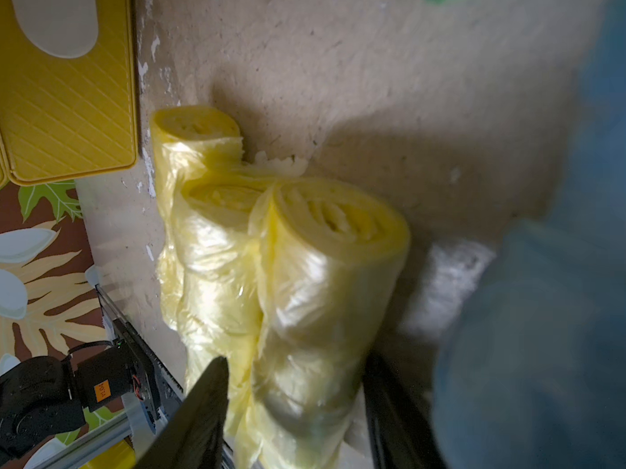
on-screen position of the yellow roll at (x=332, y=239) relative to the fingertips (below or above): above
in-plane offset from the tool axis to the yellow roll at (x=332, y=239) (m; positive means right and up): [0.01, 0.05]
